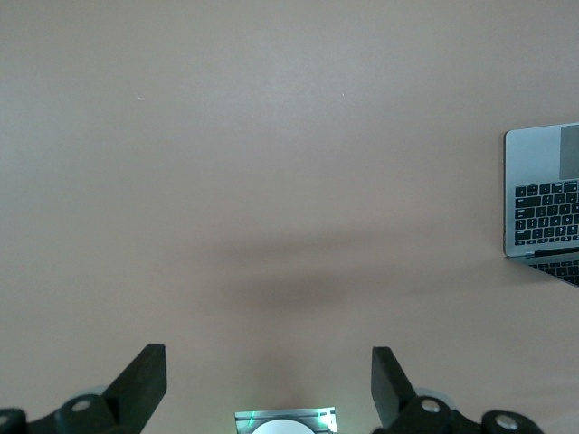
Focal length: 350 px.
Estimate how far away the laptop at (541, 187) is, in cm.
56.8
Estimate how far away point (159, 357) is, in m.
0.14
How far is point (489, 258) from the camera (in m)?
0.60
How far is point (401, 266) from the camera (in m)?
0.60
